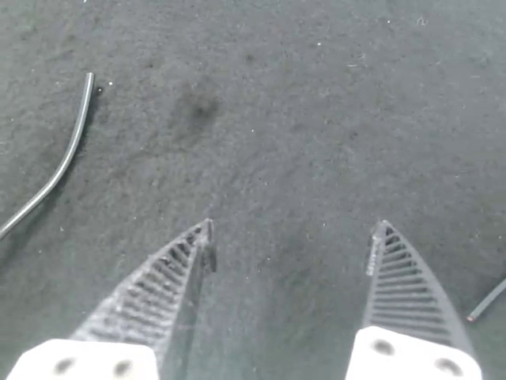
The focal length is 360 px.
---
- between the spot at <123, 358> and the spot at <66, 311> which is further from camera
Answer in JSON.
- {"result": "spot at <66, 311>"}
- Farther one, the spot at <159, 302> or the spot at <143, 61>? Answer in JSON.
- {"result": "spot at <143, 61>"}
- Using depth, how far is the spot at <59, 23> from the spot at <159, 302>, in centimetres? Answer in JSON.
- {"result_cm": 19.4}
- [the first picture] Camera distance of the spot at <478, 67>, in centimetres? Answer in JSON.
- {"result_cm": 20.3}
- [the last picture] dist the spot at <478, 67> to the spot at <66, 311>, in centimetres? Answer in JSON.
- {"result_cm": 24.8}
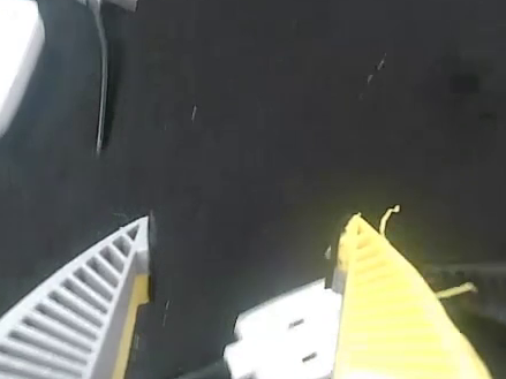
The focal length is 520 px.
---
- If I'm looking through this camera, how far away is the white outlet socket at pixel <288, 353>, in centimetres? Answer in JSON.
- {"result_cm": 18.4}
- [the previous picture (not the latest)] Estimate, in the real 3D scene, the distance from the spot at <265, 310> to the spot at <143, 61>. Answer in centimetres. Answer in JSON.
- {"result_cm": 14.8}
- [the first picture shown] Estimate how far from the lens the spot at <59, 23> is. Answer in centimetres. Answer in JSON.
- {"result_cm": 21.2}
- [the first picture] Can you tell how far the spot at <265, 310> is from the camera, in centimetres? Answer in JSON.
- {"result_cm": 16.1}
